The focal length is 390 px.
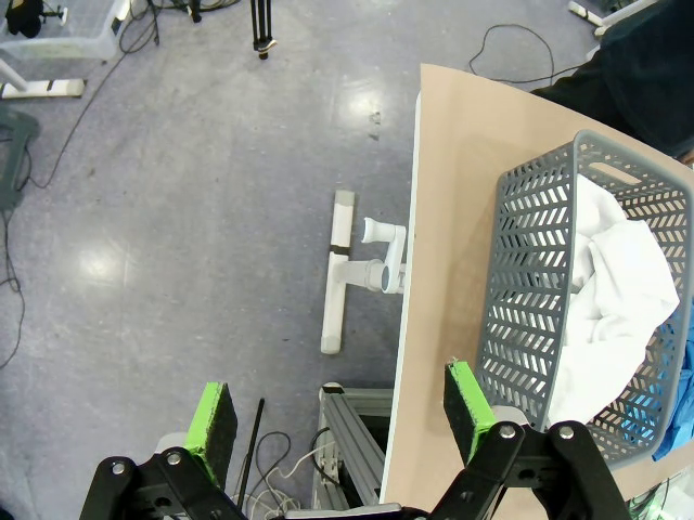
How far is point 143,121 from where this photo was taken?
1.108 metres

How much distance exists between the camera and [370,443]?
32.05 inches

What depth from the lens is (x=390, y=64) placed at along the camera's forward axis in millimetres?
1279

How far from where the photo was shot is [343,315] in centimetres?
122.9

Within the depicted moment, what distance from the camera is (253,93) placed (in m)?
1.182

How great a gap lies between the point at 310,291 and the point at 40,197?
1.000 m

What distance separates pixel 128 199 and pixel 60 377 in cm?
66.6

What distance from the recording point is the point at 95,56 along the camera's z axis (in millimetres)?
1038

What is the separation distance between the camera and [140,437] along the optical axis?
1.117 meters

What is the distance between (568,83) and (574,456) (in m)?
0.948

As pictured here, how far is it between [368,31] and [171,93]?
72.7 centimetres

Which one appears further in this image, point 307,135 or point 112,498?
point 307,135

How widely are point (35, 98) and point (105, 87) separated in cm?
31.3

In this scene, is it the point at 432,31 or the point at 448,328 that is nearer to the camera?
the point at 448,328

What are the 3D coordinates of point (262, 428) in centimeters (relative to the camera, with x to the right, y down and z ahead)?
(-28.3, 54.8, 120.3)

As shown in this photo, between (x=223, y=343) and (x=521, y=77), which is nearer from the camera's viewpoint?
(x=223, y=343)

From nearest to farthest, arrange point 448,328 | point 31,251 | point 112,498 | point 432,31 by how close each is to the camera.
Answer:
1. point 112,498
2. point 448,328
3. point 31,251
4. point 432,31

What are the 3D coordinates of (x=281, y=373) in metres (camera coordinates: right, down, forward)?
(-0.215, 0.353, 1.215)

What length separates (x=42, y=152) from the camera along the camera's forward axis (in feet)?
3.365

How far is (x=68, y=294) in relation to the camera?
1063 mm

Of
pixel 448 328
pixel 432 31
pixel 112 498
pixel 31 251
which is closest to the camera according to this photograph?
pixel 112 498

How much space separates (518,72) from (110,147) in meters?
1.585

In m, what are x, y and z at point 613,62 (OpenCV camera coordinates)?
(0.538, -0.409, 0.592)
